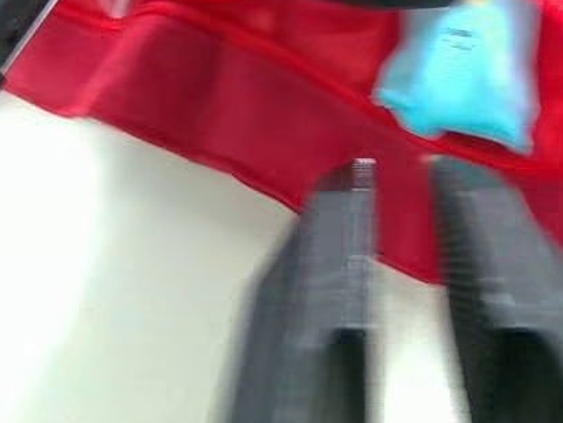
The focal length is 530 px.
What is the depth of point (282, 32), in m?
0.158
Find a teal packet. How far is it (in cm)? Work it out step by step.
Location: (465, 73)
Endpoints: (391, 54), (536, 75)
Span in the image = √((536 - 391)² + (75 - 54)²) = 147 px
Physical span ≈ 3.6 cm
Distance from the camera = focal length × physical span / span in the image = 530 × 3.6 / 147 = 13.0 cm
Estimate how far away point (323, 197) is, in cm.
7.7
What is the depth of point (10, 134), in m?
0.180
